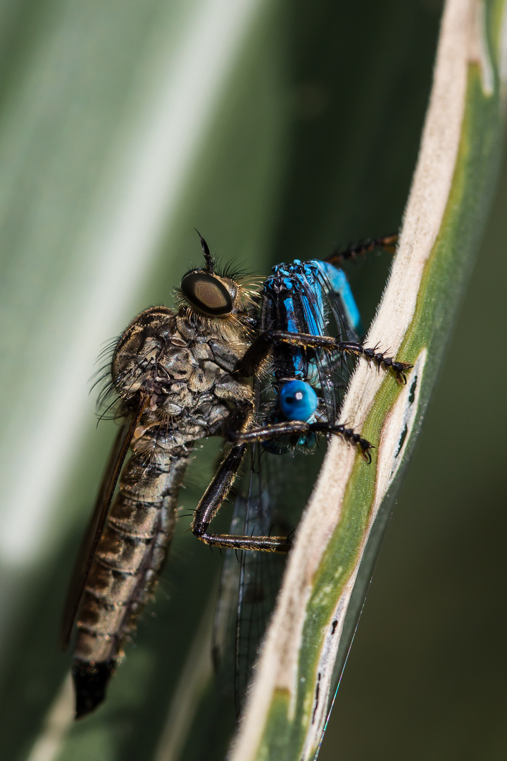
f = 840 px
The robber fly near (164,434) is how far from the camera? 33 mm
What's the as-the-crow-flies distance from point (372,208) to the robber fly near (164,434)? 12 mm
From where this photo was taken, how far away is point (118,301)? 38 mm
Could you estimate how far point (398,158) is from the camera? 31 mm
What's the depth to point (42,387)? 37 mm
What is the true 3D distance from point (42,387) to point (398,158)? 18 mm
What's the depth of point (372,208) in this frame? 33 mm
